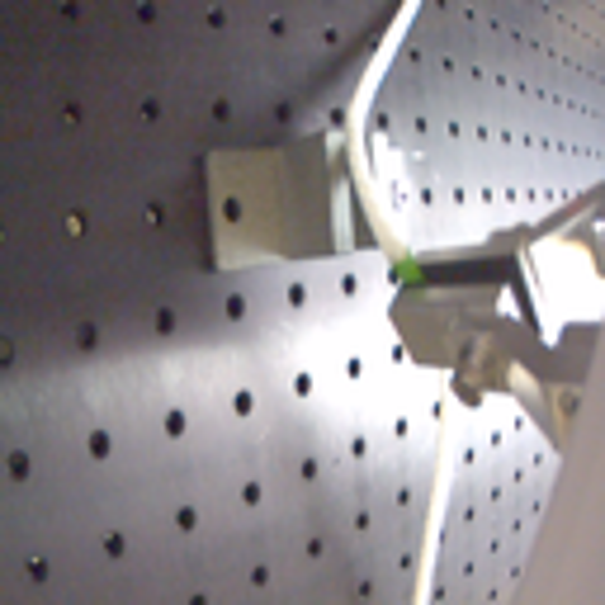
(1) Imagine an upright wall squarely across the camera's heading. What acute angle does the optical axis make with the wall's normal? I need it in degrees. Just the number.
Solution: 55
